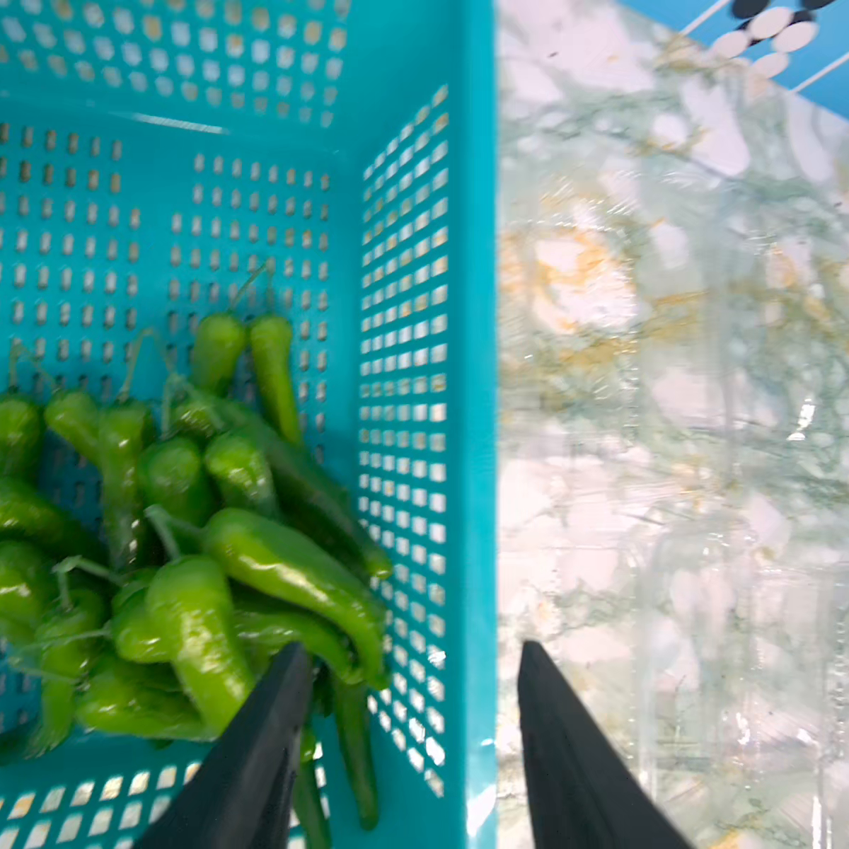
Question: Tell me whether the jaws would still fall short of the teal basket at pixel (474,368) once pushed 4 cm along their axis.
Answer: Yep.

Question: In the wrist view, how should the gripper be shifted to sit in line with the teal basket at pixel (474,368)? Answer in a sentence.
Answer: Slide 2.6 cm to the right and 2.4 cm up.

